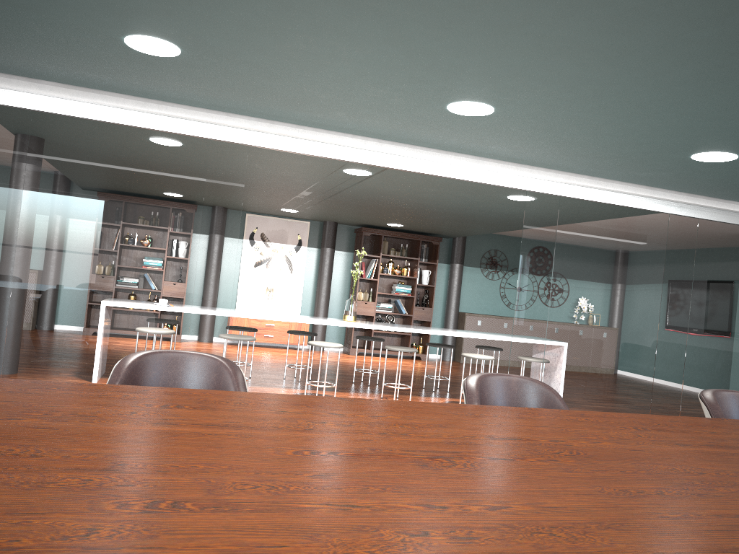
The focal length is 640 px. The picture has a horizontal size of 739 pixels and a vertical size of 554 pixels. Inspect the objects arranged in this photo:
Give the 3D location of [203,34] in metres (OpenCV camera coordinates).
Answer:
(-0.70, -1.02, 2.70)

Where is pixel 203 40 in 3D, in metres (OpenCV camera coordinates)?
(-0.72, -1.03, 2.77)

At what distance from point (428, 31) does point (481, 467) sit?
5.75ft

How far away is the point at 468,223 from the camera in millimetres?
8364

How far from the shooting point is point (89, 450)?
3.63ft

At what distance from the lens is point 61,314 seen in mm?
3825

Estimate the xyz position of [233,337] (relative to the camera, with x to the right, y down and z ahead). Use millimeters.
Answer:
(-1157, 512, 5441)

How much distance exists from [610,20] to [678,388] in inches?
148

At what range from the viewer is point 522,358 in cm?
470

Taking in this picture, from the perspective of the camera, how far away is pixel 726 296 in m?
5.20

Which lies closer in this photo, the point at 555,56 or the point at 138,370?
the point at 138,370

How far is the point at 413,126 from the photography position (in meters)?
3.83

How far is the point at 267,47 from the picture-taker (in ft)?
9.10

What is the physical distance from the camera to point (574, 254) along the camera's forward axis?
4797 mm

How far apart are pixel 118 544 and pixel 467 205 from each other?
6318 millimetres

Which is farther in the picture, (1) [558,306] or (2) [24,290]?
(1) [558,306]

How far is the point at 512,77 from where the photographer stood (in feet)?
9.27

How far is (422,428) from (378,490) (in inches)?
21.5

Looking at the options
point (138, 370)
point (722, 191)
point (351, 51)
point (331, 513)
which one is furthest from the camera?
point (722, 191)

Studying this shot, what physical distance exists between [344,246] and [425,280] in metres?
1.42

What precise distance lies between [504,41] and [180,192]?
7.67 ft

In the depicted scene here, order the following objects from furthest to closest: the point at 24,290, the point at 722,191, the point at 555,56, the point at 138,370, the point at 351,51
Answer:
the point at 722,191
the point at 24,290
the point at 351,51
the point at 555,56
the point at 138,370

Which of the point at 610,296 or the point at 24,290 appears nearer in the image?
the point at 24,290
